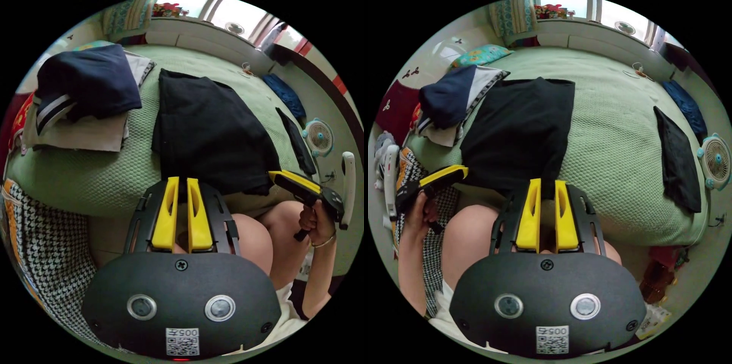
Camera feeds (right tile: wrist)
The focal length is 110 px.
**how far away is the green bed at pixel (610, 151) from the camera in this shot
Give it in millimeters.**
Somewhere near 202 mm.

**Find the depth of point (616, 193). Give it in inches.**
7.1 in or so.

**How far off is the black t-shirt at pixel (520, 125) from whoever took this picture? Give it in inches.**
Approximately 7.8 in.

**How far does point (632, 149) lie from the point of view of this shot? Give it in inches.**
7.8 in, roughly.

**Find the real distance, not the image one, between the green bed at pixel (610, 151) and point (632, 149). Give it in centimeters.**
~6.5 cm

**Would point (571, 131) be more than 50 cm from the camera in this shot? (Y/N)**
N

